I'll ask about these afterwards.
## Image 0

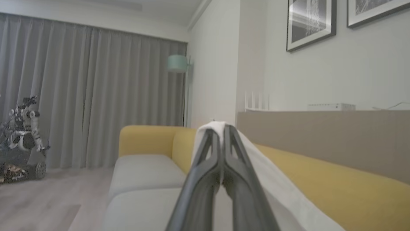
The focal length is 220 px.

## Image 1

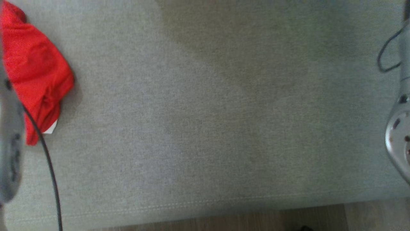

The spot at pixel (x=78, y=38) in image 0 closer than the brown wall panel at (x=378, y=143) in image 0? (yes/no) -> no
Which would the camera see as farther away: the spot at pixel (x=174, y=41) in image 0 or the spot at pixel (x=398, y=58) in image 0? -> the spot at pixel (x=174, y=41) in image 0
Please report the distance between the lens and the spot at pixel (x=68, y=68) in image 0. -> 315 cm
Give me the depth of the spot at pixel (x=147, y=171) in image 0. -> 180 cm
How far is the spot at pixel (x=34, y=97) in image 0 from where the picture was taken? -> 271 cm
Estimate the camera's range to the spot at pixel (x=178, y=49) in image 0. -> 368 cm
